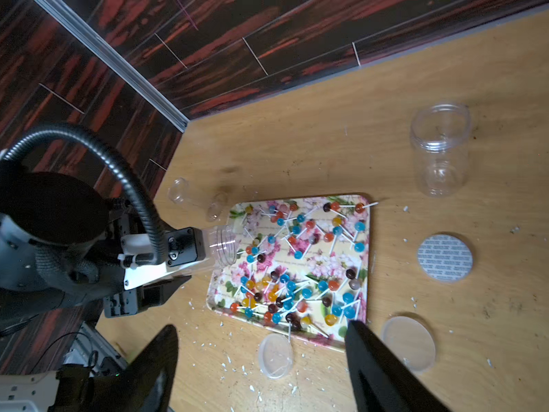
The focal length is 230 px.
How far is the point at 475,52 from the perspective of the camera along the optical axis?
1.309ft

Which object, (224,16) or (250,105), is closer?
(224,16)

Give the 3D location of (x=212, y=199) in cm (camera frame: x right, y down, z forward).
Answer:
(-16.3, -1.6, 59.2)

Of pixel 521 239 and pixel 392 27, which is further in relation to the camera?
pixel 392 27

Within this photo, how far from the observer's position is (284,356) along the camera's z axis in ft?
1.138

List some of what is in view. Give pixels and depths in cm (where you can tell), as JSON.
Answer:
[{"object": "candies", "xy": [285, 278], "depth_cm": 38.6}, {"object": "empty clear jar", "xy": [440, 149]}, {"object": "silver seal disc", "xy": [445, 257], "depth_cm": 29.6}, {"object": "flowered tray", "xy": [363, 249], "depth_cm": 35.0}]

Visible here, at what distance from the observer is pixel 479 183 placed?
319 millimetres

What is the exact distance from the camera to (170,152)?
2.938 ft

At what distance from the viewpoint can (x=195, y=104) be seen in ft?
2.683

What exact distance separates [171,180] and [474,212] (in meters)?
0.751

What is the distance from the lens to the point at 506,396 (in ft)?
0.776

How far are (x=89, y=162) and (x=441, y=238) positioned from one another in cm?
88.1

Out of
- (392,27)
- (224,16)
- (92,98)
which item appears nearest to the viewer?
(392,27)

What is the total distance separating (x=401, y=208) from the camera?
1.159ft

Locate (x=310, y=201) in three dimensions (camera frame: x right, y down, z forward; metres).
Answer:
(0.064, -0.007, 0.429)

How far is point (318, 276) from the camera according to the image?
370 millimetres

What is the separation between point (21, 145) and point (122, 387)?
15.8 cm

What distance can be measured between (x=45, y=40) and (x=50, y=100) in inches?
5.89
